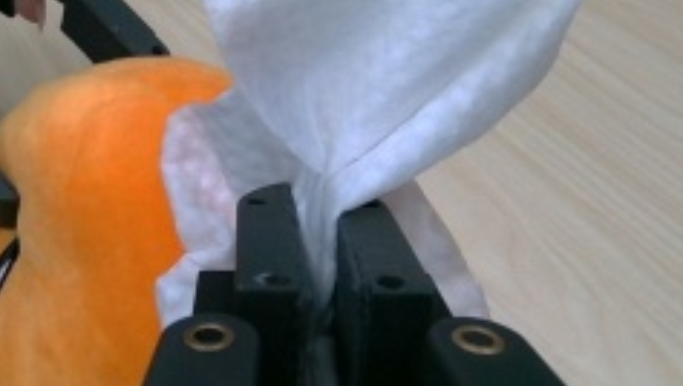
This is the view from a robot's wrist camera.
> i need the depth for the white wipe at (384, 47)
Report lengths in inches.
4.2 inches.
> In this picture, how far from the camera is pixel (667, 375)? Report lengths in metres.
0.228 metres.
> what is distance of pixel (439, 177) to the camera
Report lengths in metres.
0.275 metres.
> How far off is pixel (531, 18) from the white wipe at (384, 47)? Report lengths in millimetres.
23 millimetres.
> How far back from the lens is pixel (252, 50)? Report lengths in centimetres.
10.7 centimetres.
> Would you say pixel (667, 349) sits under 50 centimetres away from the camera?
Yes.
